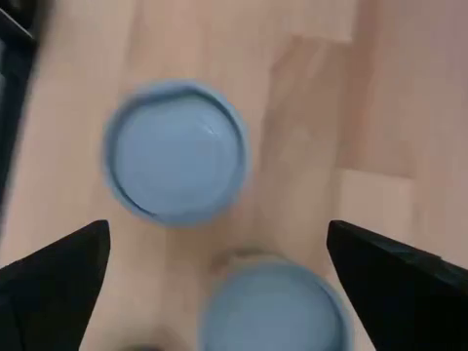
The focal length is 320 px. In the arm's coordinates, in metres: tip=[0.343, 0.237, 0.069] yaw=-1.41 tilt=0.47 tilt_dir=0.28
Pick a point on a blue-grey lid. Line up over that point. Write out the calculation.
Blue-grey lid: pixel (177, 157)
Going straight down, the gripper lands at: (218, 223)
Gap right in the picture ≈ -0.018 m
Gap up in the picture ≈ 0.030 m
Picture right, in the arm's axes = (cos(yaw), sin(yaw)) = (cos(-1.41), sin(-1.41)) = (0.160, -0.987)
Picture up, in the arm's axes = (-sin(yaw), cos(yaw)) = (0.987, 0.160)
Move = gap right · picture right + gap up · picture up = -0.018 · (0.160, -0.987) + 0.030 · (0.987, 0.160) = (0.027, 0.023) m
New position = tip + move = (0.343, 0.237) + (0.027, 0.023) = (0.370, 0.260) m
Distance to move = √(0.027² + 0.023²) = 0.035 m
Lined up to begin with (within 0.02 m)? 0.035 ≥ 0.02, so no
